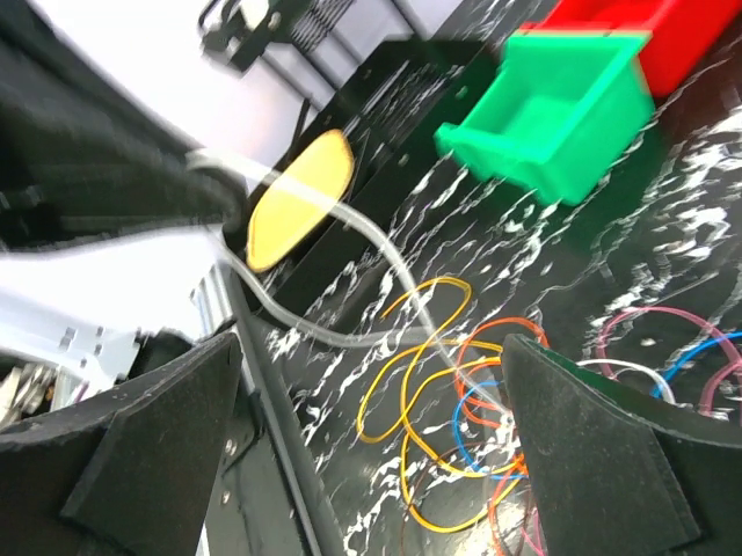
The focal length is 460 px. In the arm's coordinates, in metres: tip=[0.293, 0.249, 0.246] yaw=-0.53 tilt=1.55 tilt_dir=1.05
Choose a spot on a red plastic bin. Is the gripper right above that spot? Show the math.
Red plastic bin: at (684, 28)
Going straight down, the gripper lands at: (588, 488)
Offset right in the image: about 0.182 m
Offset up in the image: about 0.296 m
Image right, in the arm's axes = (cos(yaw), sin(yaw)) = (cos(-0.53), sin(-0.53)) = (0.863, -0.506)
Image up, in the arm's axes = (-sin(yaw), cos(yaw)) = (0.506, 0.863)
Move = offset right * image right + offset up * image up = 0.182 * (0.863, -0.506) + 0.296 * (0.506, 0.863) = (0.307, 0.163) m
New position = tip + move = (0.293, 0.249) + (0.307, 0.163) = (0.600, 0.412) m
Length of the move = sqrt(0.307^2 + 0.163^2) = 0.348 m
Lined up (within 0.02 m)? 0.348 >= 0.02, so no
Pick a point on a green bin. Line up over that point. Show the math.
Green bin: at (529, 132)
Going straight down, the gripper lands at: (588, 488)
Offset right in the image: about 0.045 m, after correcting for the viewing angle (in raw pixels, the point is left of the landing spot)
Offset up in the image: about 0.338 m
Image right, in the arm's axes = (cos(yaw), sin(yaw)) = (cos(-0.53), sin(-0.53)) = (0.863, -0.506)
Image up, in the arm's axes = (-sin(yaw), cos(yaw)) = (0.506, 0.863)
Move = offset right * image right + offset up * image up = 0.045 * (0.863, -0.506) + 0.338 * (0.506, 0.863) = (0.210, 0.269) m
New position = tip + move = (0.293, 0.249) + (0.210, 0.269) = (0.503, 0.518) m
Length of the move = sqrt(0.210^2 + 0.269^2) = 0.341 m
Lined up before the move (within 0.02 m)? 0.341 >= 0.02, so no
